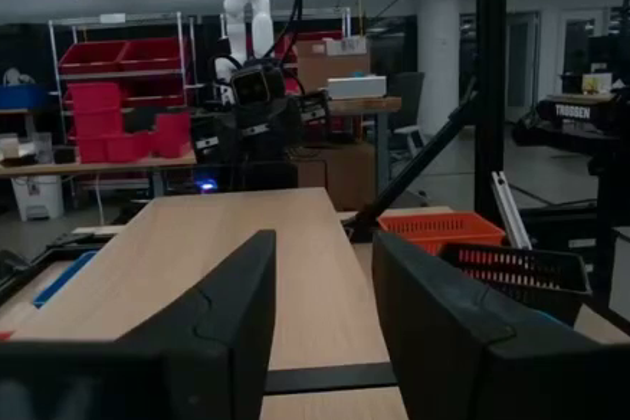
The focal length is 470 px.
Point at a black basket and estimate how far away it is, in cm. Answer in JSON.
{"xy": [540, 269], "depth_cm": 56.7}
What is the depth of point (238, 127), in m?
0.59
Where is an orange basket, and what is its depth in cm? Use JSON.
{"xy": [437, 229], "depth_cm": 70.7}
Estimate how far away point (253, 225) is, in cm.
41.0
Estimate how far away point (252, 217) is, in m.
0.44
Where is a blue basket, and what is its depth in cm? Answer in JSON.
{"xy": [16, 97], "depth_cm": 423.0}
